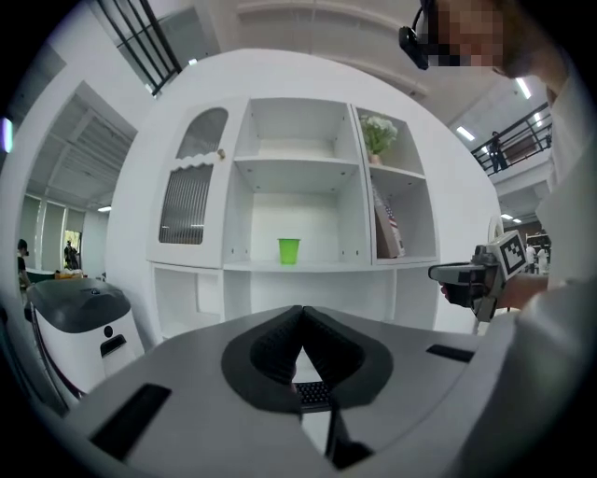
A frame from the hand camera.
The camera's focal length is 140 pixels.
camera-to-spot at 360,119 distance (inches): 18
the spot at 298,169 camera distance (inches): 17
front-most of the spot at 312,172, the spot at 227,177: spot at 227,177
